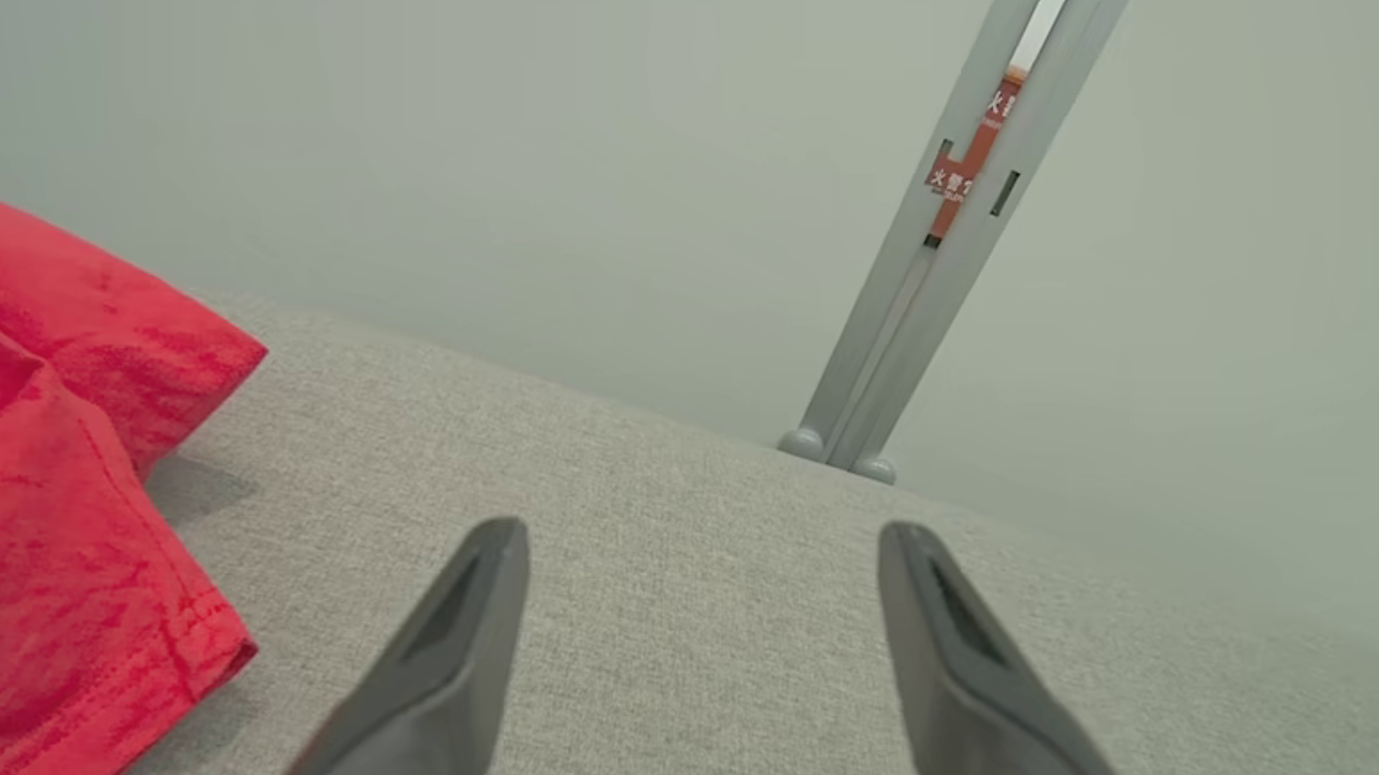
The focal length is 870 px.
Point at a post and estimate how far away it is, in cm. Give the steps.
Location: (906, 336)
Opposite edges: (927, 142), (1026, 191)
Apparent size = √((1026 - 927)² + (191 - 142)²) = 110 px
True size ≈ 8.3 cm
Distance = focal length · true size / apparent size = 870 · 8.3 / 110 = 65.6 cm
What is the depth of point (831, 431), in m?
0.78
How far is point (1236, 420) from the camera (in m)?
0.74
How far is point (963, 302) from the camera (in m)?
0.70
